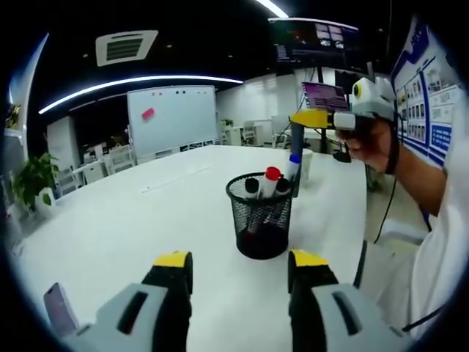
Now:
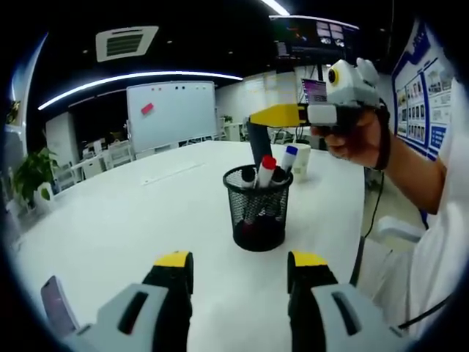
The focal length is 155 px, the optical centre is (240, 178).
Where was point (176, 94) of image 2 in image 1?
[177, 99]
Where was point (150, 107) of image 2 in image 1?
[151, 112]
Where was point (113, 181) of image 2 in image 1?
[114, 186]
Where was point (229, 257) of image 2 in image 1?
[233, 264]
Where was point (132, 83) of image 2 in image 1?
[132, 88]
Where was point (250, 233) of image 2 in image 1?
[253, 242]
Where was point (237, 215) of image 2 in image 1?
[240, 225]
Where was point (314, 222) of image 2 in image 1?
[316, 228]
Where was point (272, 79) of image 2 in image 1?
[272, 82]
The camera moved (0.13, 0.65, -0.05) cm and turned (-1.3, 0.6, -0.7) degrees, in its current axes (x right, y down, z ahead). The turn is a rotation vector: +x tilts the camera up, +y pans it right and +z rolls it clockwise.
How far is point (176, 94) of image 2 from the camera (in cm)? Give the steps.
In image 1: (177, 99)
Lens distortion: too large to triangulate
Depth ≈ 119.4 cm
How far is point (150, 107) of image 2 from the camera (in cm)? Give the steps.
In image 1: (151, 112)
Lens distortion: too large to triangulate
Depth ≈ 106.2 cm
